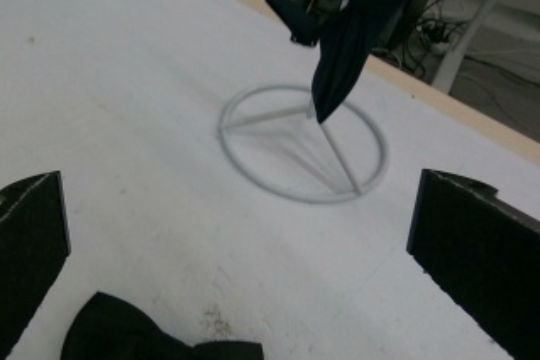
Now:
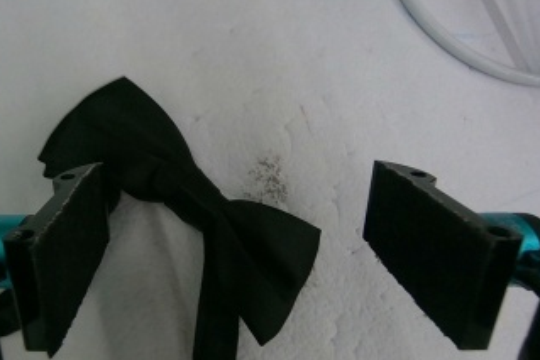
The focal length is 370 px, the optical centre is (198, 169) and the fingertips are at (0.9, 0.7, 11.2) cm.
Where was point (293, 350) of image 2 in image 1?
out of view
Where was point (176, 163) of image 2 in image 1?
[150, 335]
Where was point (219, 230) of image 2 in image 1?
out of view
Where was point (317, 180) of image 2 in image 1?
[247, 310]
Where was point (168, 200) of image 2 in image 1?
out of view
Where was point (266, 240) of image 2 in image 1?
out of view
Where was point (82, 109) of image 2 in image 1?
[77, 324]
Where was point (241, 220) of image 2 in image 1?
[205, 357]
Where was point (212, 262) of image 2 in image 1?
out of view
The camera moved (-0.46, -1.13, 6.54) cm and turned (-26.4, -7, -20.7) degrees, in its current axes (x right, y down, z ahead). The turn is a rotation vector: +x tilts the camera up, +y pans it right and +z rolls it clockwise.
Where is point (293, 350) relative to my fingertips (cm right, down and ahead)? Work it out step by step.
In image 1: out of view, so can't triangulate
Estimated depth ≈ 12.8 cm
Right of the camera = (x − centre x) × depth / focal length = (293 − 198) × 12.8 / 370 = 3.3 cm
Down from the camera = (y − centre y) × depth / focal length = (350 − 169) × 12.8 / 370 = 6.3 cm
Offset = (right, down, depth) − fingertips = (3.3, 6.3, 12.8) − (0.9, 0.7, 11.2) = (2.4, 5.6, 1.6) cm
Between the fingers? no
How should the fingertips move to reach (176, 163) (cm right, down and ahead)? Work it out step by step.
In image 1: (150, 335)
Lens distortion: small, but the point shifts too little to triangulate reliably
Estimated depth ≈ 10.9 cm
Right of the camera = (x − centre x) × depth / focal length = (176 − 198) × 10.9 / 370 = -0.6 cm
Down from the camera = (y − centre y) × depth / focal length = (163 − 169) × 10.9 / 370 = -0.2 cm
Offset = (right, down, depth) − fingertips = (-0.6, -0.2, 10.9) − (0.9, 0.7, 11.2) = (-1.5, -0.9, -0.3) cm
Between the fingers? yes
